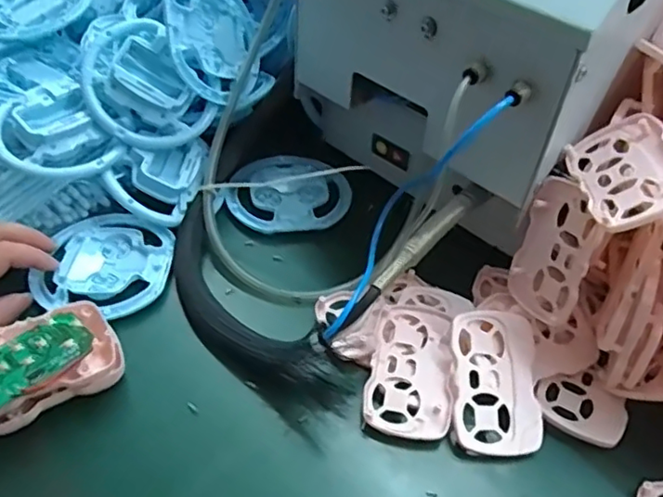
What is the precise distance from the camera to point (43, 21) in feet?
1.848

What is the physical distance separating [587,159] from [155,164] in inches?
12.56

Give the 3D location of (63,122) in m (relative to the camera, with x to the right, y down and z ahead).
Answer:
(-0.209, -0.098, 0.470)

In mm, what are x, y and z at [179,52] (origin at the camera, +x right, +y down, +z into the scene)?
(-117, -151, 463)

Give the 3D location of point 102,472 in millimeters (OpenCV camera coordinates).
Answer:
(-135, 132, 354)

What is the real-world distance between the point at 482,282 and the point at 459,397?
10.9 cm

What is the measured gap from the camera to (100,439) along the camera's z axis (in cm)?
36.8

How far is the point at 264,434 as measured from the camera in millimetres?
366

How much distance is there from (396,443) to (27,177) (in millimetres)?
351

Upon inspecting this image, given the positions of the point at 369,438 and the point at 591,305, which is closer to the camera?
the point at 369,438

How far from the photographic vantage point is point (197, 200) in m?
0.485

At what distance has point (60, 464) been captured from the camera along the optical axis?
0.358 meters

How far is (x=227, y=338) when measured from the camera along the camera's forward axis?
0.418 m

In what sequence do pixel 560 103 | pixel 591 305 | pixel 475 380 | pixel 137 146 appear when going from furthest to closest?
pixel 137 146
pixel 591 305
pixel 475 380
pixel 560 103

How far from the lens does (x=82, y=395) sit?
37.8 cm

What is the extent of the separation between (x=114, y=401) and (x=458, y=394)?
219mm

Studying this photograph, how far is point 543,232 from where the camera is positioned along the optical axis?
38.6 cm

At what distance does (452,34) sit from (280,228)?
0.209 meters

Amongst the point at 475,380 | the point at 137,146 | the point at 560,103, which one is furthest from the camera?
the point at 137,146

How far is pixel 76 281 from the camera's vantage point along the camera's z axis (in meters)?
0.440

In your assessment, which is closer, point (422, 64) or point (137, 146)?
point (422, 64)

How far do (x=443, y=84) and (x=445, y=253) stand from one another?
0.696 ft

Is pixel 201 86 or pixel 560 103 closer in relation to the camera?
pixel 560 103
